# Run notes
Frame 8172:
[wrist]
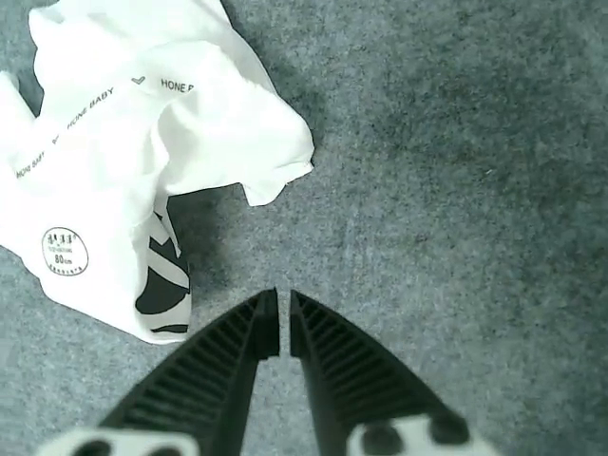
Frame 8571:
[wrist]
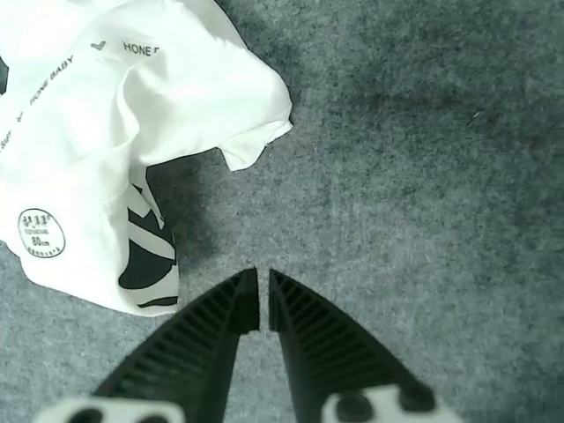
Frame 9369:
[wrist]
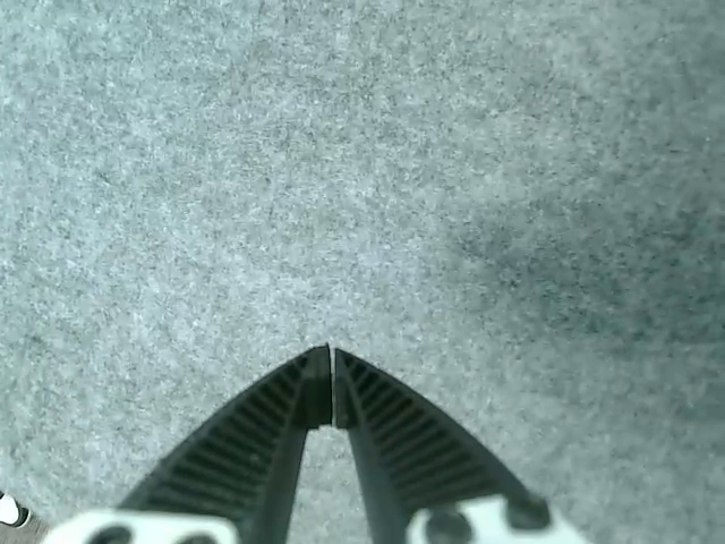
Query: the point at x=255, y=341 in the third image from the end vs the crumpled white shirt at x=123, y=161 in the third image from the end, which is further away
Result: crumpled white shirt at x=123, y=161 in the third image from the end
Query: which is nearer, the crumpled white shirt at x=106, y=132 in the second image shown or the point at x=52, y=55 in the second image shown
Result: crumpled white shirt at x=106, y=132 in the second image shown
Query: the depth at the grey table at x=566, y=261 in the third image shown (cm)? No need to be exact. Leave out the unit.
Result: 18
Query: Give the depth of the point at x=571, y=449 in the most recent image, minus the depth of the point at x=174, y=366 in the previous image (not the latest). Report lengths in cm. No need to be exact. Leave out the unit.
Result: 10
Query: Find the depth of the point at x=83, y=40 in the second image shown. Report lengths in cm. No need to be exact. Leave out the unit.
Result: 16
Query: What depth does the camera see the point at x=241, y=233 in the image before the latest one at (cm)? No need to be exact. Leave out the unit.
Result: 23
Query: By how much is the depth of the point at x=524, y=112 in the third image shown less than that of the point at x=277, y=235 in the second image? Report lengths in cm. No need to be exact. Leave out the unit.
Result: 5
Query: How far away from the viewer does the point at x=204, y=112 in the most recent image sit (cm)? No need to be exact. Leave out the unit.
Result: 21
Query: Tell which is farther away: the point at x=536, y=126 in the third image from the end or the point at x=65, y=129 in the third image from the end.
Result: point at x=536, y=126 in the third image from the end
